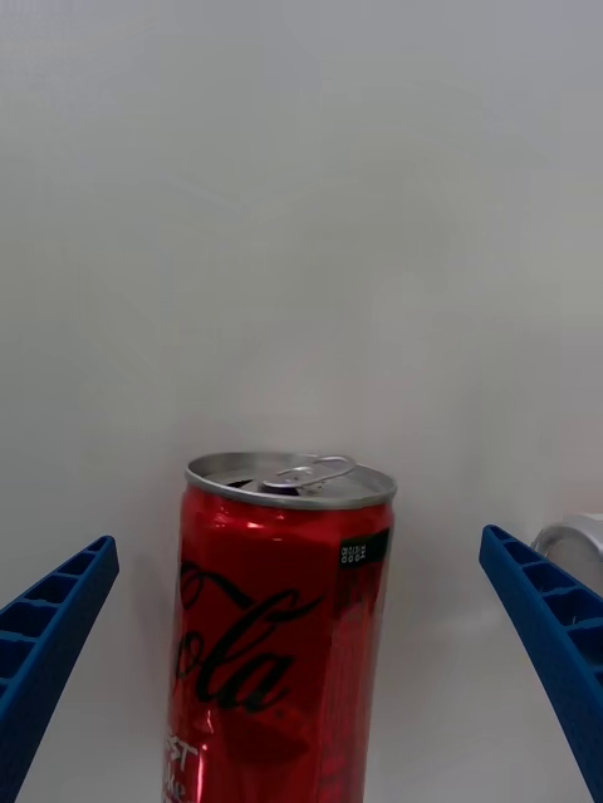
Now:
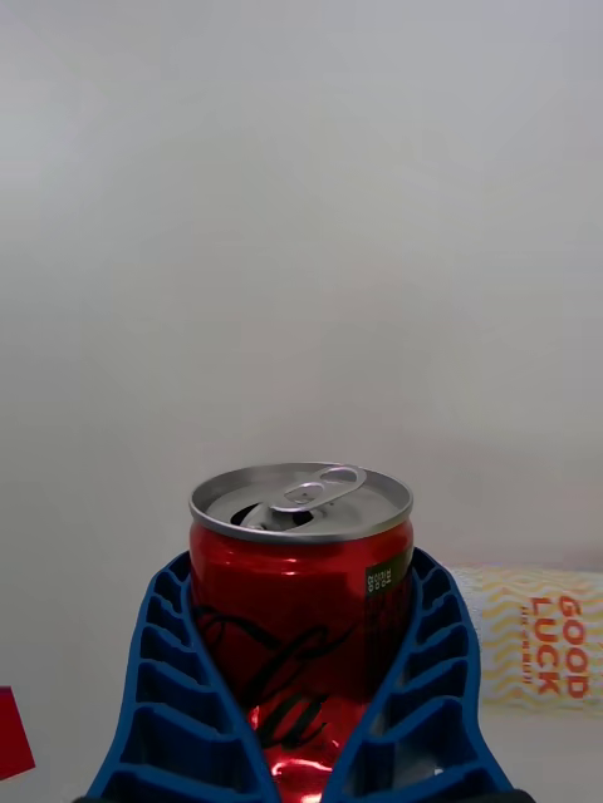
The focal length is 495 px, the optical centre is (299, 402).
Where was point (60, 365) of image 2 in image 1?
[50, 158]
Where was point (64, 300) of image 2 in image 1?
[52, 41]
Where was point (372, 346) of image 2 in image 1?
[551, 166]
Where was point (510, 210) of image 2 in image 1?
out of view
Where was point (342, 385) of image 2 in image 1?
[497, 226]
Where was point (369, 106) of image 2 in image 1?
out of view
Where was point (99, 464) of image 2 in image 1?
[114, 324]
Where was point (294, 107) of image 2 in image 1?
out of view
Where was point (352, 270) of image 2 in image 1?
[536, 26]
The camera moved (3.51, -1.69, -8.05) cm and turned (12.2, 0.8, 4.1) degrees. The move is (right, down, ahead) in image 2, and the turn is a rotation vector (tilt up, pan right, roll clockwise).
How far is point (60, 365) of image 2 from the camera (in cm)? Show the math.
Same point in image 1: (50, 158)
Lens distortion: small
Corrected for the turn = (50, 158) rotated by (-12.2, -0.8, -4.1) degrees = (48, 294)
Shift in y = 294 - 365 = -71 px
Pixels from centre = 294 - 402 = -108 px
Depth = (focal length · move down - pixels from centre · move ahead) / shift = (495 · (-1.69) - (-108) · (-8.05)) / (-71) = (-836.55 - 869.4) / (-71) = -1705.95 / (-71) = 24.0 cm
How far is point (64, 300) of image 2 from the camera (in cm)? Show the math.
Same point in image 1: (52, 41)
Lens distortion: small
Corrected for the turn = (52, 41) rotated by (-12.2, -0.8, -4.1) degrees = (53, 197)
Shift in y = 197 - 300 = -103 px
Pixels from centre = 197 - 402 = -205 px
Depth = (focal length · move down - pixels from centre · move ahead) / shift = (495 · (-1.69) - (-205) · (-8.05)) / (-103) = (-836.55 - 1650.25) / (-103) = -2486.8 / (-103) = 24.1 cm
